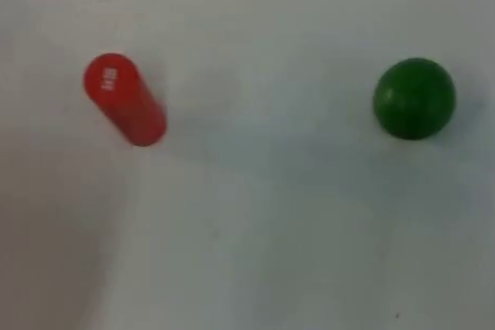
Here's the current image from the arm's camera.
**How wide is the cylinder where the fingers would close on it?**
2.6 cm.

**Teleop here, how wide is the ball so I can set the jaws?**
4.4 cm.

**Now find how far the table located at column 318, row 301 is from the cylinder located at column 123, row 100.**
14.9 cm.

